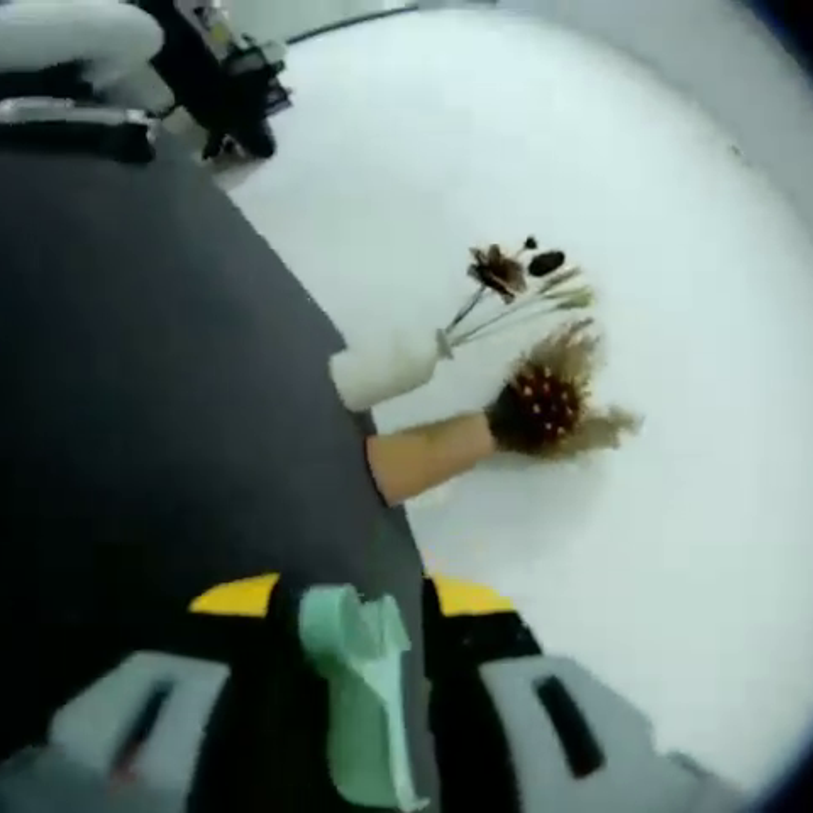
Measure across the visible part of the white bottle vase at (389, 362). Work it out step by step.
True size ≈ 6.2 cm
Edges: (381, 342), (403, 392)
Apparent size = √((403 - 381)² + (392 - 342)²) = 55 px
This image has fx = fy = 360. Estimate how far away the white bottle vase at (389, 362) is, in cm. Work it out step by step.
Distance from the camera = focal length × true size / apparent size = 360 × 6.2 / 55 = 40.6 cm
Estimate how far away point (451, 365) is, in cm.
55.2
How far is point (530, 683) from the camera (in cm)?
4.7
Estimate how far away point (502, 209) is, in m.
0.575
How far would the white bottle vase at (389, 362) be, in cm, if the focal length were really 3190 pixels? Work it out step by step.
Distance from the camera = focal length × true size / apparent size = 3190 × 6.2 / 55 = 359.6 cm
